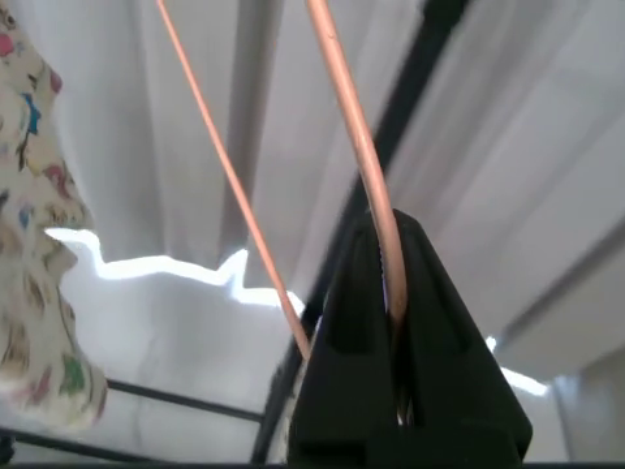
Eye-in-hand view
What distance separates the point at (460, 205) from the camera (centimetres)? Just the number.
79.7
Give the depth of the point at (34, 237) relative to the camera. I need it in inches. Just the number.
17.2
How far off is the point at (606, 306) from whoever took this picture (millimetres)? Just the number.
895
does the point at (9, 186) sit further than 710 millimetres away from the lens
no
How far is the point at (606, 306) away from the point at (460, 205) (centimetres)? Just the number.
44.6
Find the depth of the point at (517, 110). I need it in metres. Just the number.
0.636
